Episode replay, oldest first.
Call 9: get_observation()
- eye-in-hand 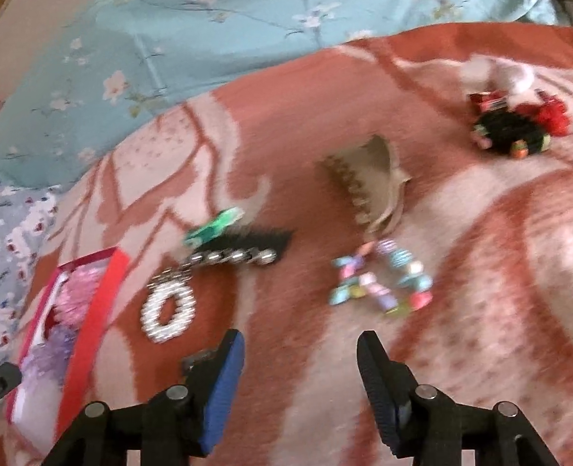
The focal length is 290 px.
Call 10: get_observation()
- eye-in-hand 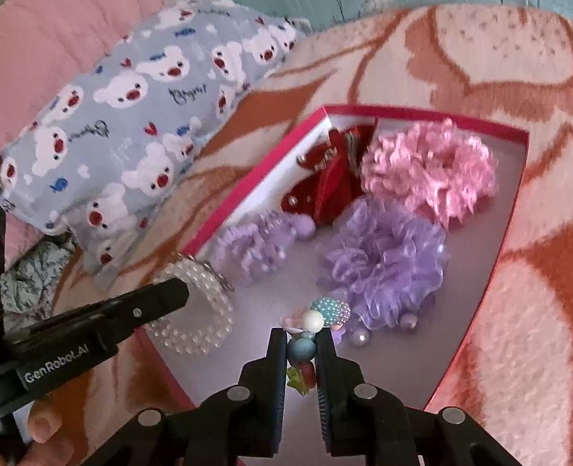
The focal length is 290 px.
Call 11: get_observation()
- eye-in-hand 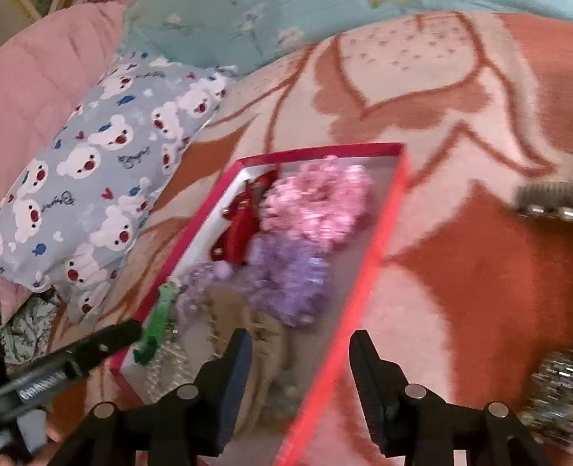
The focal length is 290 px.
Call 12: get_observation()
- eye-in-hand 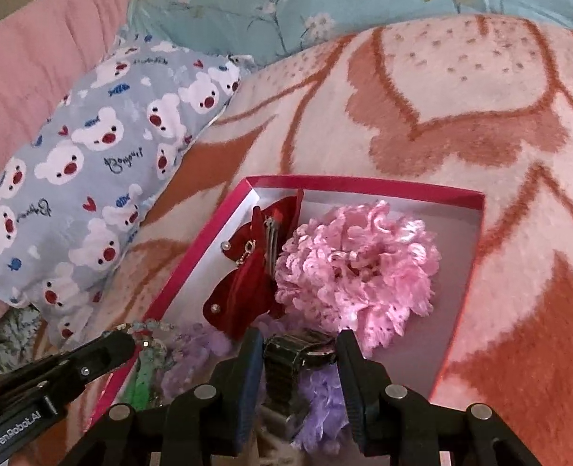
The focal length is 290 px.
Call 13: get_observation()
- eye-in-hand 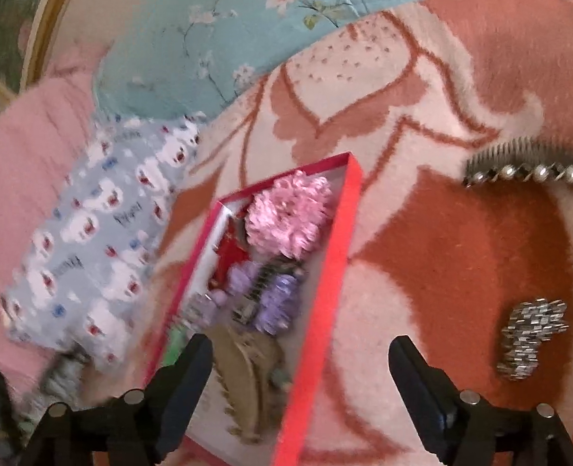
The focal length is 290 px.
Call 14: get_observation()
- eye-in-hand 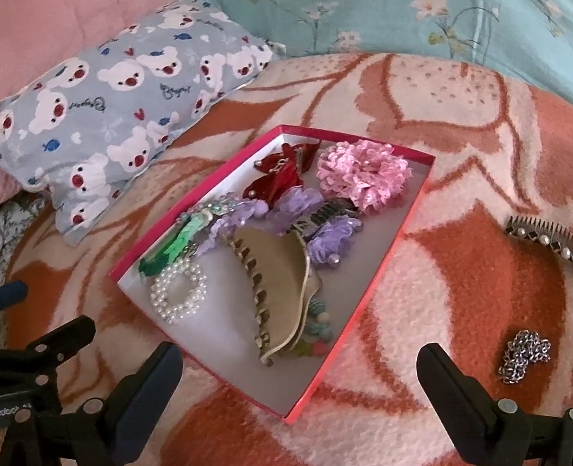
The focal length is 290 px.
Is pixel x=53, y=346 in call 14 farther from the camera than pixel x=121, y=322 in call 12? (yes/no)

no

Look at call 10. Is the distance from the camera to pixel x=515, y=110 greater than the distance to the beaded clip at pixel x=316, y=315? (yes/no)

yes

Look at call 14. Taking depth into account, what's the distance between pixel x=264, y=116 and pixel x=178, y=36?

228 millimetres

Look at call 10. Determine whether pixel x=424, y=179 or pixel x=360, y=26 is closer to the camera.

pixel x=424, y=179

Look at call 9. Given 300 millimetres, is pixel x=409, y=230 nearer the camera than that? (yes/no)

yes

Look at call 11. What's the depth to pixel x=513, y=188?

186 millimetres

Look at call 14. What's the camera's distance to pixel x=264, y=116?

454 millimetres

